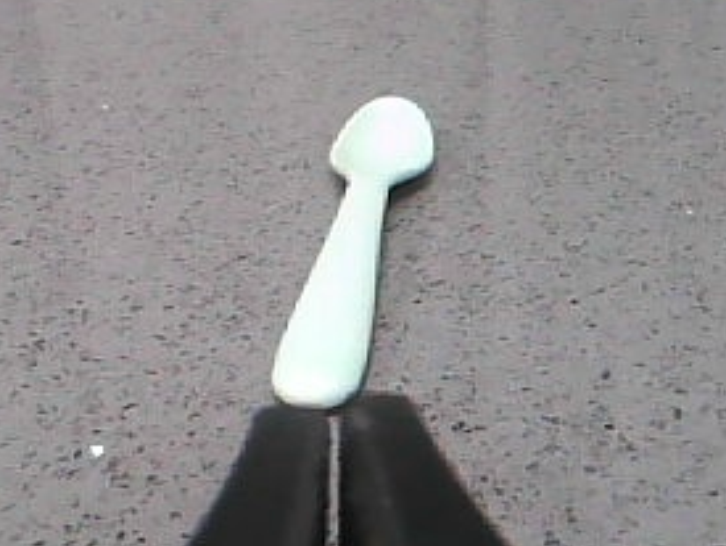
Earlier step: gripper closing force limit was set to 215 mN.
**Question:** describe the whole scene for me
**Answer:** A pale, whitish-green spoon lies on a grey surface with dark speckles and a few small white spots. Its bowl points away from the camera and its handle end is right by the tips of two black gripper fingers. Nothing else is lying on the visible part of the surface.

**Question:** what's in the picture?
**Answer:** A pale mint-green spoon lying on a speckled grey surface, with the dark gripper fingers at the bottom edge.

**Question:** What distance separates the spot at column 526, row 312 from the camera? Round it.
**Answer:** Approximately 34 cm.

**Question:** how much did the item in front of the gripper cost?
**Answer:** Can't tell its price from a photo.

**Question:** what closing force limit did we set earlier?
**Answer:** It was set to 215 mN.

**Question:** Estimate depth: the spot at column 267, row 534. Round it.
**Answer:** Approximately 9 cm.

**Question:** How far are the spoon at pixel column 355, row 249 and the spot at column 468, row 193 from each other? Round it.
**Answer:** Approximately 6 cm.

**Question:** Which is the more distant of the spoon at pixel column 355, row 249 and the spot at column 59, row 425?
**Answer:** The spoon at pixel column 355, row 249.

